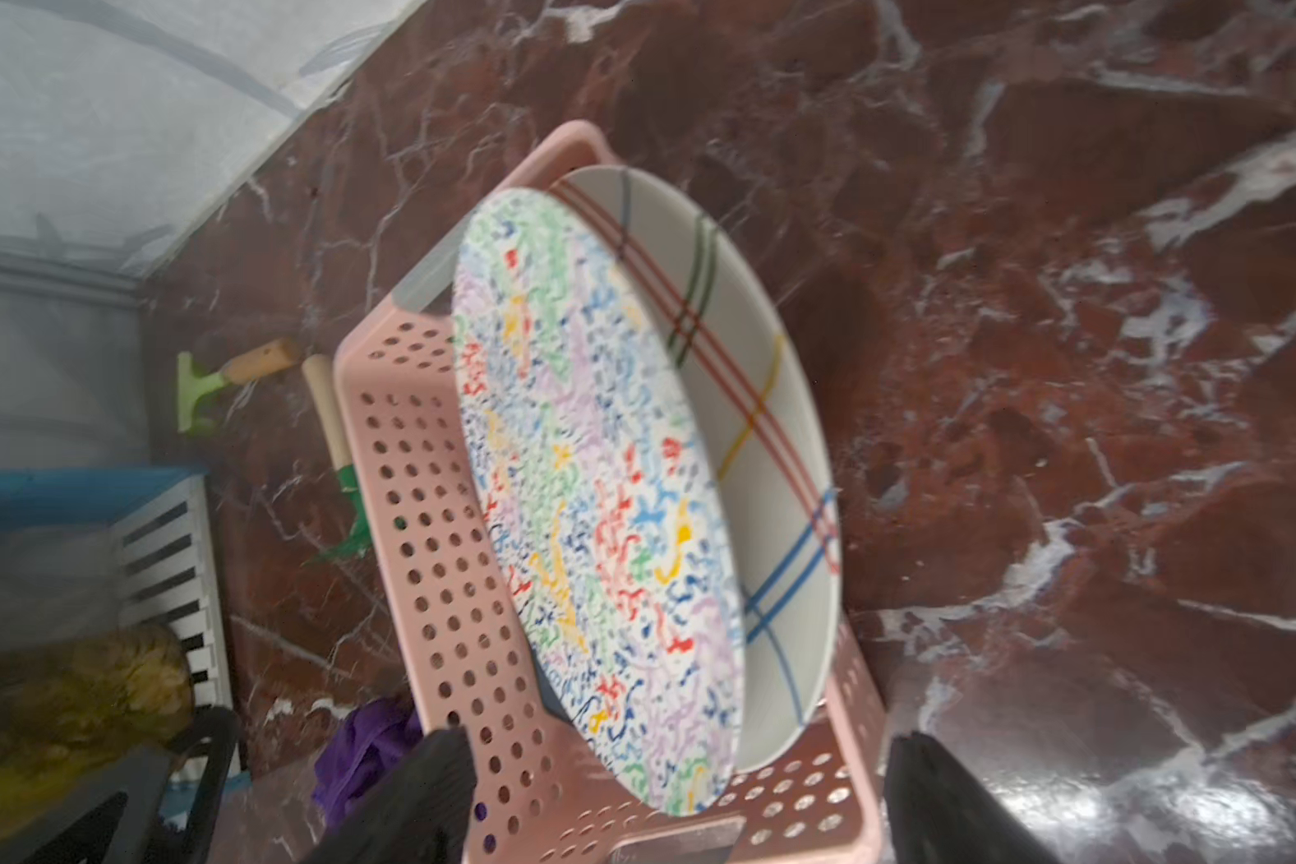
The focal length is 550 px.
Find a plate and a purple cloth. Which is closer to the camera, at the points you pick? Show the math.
Plate: at (581, 432), depth ≈ 22.9 cm
Purple cloth: at (378, 733), depth ≈ 39.1 cm
Compare the depths: 22.9 < 39.1
Closer to the camera: plate
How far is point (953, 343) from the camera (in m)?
0.243
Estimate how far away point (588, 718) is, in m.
0.298
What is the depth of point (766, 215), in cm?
28.4
